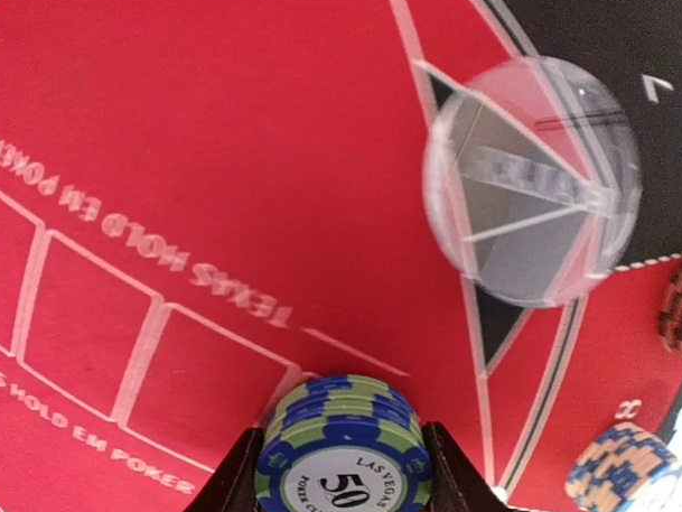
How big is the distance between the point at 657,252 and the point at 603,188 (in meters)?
0.04

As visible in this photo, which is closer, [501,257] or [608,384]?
[501,257]

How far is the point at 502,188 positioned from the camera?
0.08 metres

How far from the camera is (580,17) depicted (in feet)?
0.26

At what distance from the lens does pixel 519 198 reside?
84 millimetres

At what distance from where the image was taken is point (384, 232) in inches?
3.42

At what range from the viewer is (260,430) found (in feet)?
0.29

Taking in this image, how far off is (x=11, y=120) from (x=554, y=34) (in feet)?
0.47

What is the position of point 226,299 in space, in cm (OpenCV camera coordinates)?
(-2.6, 1.0, 8.7)

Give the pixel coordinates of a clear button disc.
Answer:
(532, 178)

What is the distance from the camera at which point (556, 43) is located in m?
0.08

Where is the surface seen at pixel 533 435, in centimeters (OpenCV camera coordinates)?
(6.4, 5.9, 10.8)

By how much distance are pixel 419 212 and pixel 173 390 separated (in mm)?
77

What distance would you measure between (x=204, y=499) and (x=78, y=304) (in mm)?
58

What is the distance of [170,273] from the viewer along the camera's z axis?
0.275 ft

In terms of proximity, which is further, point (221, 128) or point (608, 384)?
point (608, 384)

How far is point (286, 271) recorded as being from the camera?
0.284 ft
